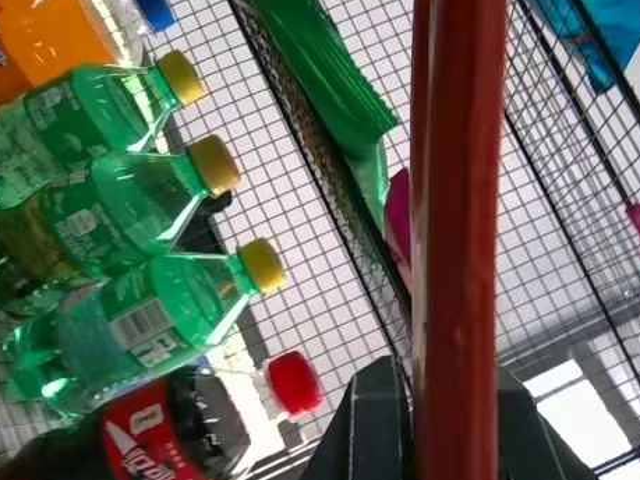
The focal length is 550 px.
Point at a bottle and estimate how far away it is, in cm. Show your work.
Position in the image: (122, 211)
Edge pixels: (72, 174), (119, 272)
Span in the image = sqrt((119 - 72)^2 + (272 - 174)^2) = 109 px
Actual span ≈ 5.4 cm
Distance = focal length * actual span / span in the image = 550 * 5.4 / 109 = 27.2 cm
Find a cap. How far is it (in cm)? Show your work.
Position in the image: (214, 162)
Edge pixels: (200, 140), (229, 189)
Span in the image = sqrt((229 - 200)^2 + (189 - 140)^2) = 57 px
Actual span ≈ 3.1 cm
Distance = focal length * actual span / span in the image = 550 * 3.1 / 57 = 29.9 cm
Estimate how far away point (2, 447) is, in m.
0.262
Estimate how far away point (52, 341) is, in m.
0.283
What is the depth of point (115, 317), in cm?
27.6
